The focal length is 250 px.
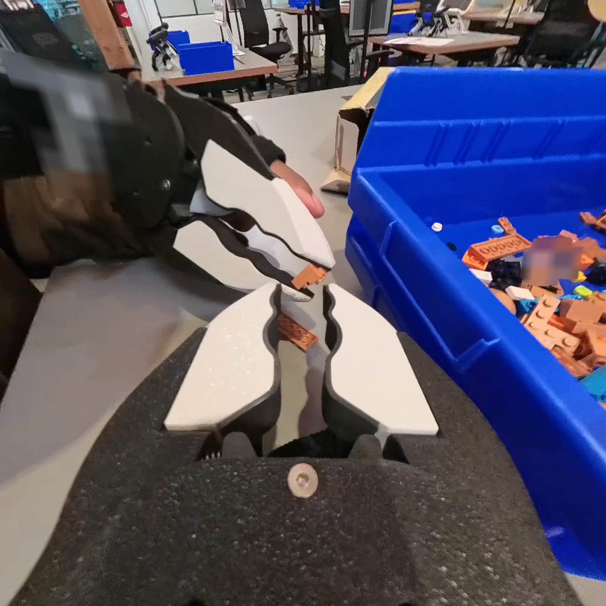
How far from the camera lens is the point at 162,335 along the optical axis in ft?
0.718

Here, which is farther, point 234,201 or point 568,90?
point 568,90

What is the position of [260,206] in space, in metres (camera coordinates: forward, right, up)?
(0.137, -0.023, 0.052)

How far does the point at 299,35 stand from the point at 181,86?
369.6cm

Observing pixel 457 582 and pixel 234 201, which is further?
pixel 234 201

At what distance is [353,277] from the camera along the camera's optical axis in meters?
0.252

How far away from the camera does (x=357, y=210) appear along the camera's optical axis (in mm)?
177

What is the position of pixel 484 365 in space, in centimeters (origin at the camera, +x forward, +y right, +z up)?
(9.6, 6.8, -2.3)

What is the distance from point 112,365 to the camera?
7.96 inches

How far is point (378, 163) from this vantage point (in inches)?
6.81

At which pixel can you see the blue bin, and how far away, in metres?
(442, 295), 0.111 metres

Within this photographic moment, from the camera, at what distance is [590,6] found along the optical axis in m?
0.303

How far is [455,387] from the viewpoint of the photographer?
0.074 m

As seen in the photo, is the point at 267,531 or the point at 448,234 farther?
the point at 448,234

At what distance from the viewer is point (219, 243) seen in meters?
0.151

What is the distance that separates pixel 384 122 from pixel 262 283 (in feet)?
0.408

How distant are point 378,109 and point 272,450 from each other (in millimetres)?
218

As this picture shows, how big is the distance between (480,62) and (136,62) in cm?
285.6
